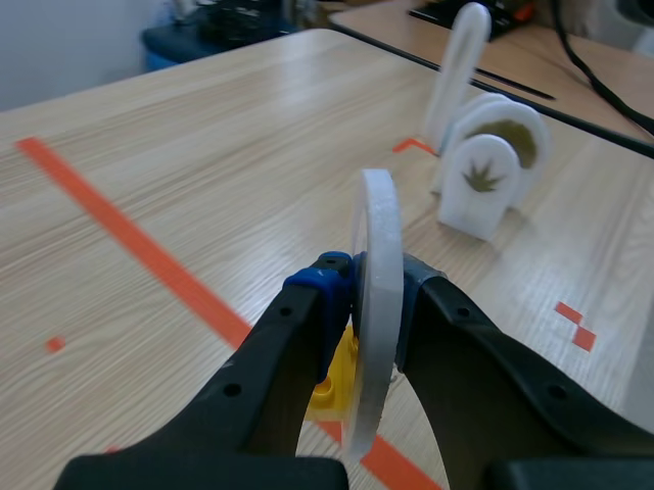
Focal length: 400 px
**What depth does the camera see the little yellow block at column 329, row 390 at?
1. 5.4in
2. 10.2in**
1

**From the point at column 403, row 470, how far is the point at column 408, row 68?
1. 22.8in
2. 45.6in
3. 90.9in**
1

**What's the z-distance of the point at column 22, row 361 from the camera?
1. 5.6in
2. 9.3in**
2

**how far apart the little yellow block at column 329, row 390 and the white leaf card at column 375, row 230
1. 0.5in
2. 2.5in
3. 1.1in**
2

**Distance of the point at column 522, row 257 from the lens?
1. 66.4in
2. 144.2in
3. 14.0in
4. 30.5in**
3

**Quick one: depth of the point at column 625, row 256?
1. 5.2in
2. 8.7in
3. 14.7in
4. 3.1in**
3

**Tell me if the white leaf card at column 375, row 230 is nearer to the camera than 5in.
1. No
2. Yes**
2

**Please identify which of the point at column 129, row 303 and the point at column 408, row 68 is nearest the camera.
1. the point at column 129, row 303
2. the point at column 408, row 68**
1

